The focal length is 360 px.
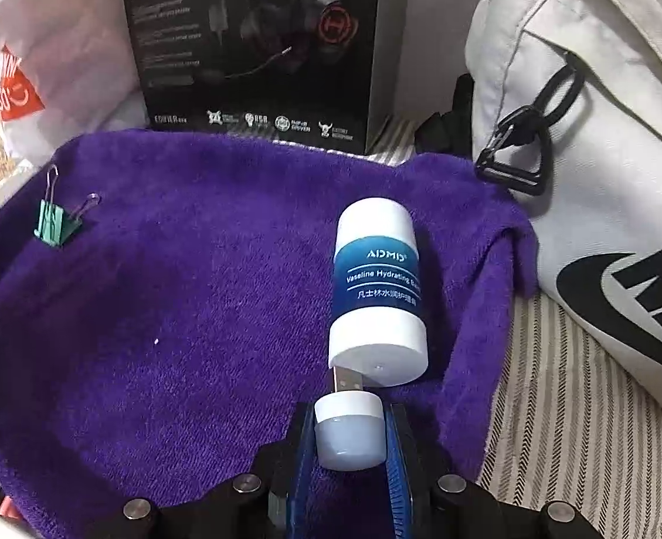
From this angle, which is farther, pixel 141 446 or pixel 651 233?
pixel 141 446

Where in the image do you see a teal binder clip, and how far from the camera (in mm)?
[58,220], 193 mm

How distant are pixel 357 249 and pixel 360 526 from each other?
0.103 m

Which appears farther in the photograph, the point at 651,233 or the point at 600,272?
the point at 600,272

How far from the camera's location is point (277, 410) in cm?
12.9

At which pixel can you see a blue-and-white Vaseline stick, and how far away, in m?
(380, 299), 0.122 m

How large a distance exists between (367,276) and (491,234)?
6.0 cm

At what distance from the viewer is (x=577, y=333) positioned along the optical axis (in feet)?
0.522

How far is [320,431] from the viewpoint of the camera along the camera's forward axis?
105 millimetres

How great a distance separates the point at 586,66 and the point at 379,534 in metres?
0.192

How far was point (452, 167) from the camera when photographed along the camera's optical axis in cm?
17.6

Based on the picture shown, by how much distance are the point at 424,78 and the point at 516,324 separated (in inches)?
9.15

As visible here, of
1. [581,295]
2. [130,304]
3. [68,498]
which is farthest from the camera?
[130,304]

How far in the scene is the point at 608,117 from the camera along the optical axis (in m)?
0.100

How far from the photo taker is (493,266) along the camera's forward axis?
139 millimetres

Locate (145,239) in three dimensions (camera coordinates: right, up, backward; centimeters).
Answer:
(-11.0, 2.1, -19.6)

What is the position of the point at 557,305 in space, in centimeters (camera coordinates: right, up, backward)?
(12.5, -1.6, -17.1)

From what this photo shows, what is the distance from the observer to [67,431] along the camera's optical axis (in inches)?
4.62

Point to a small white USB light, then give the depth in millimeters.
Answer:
(348,428), 103 millimeters

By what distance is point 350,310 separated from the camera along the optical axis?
0.405ft
